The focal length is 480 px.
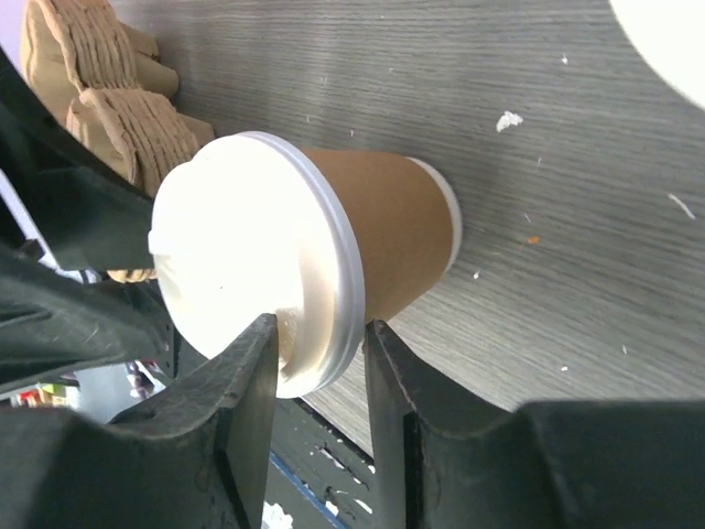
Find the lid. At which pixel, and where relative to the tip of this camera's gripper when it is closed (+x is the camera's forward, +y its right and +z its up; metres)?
[250,252], offset (-0.005, -0.021, 0.023)

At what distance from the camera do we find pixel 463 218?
204 millimetres

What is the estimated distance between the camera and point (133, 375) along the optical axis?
52.0cm

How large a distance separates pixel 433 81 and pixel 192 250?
122mm

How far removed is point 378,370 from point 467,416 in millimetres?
37

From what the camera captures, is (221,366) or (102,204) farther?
(102,204)

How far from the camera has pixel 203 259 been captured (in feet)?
0.520

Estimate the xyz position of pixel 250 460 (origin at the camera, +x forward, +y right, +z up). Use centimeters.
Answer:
(9.4, -2.1, -3.9)

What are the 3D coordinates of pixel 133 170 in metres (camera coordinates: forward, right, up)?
(0.240, -0.113, 0.048)

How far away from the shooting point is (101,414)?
66.4cm

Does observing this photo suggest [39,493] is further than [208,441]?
No

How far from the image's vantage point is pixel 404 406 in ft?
0.265

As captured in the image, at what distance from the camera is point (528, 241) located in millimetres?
186

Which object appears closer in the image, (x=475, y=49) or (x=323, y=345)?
(x=323, y=345)

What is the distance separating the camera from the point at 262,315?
14.2 centimetres

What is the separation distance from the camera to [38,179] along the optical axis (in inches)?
7.21

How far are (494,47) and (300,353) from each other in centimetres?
13.5

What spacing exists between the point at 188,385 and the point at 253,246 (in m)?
0.060
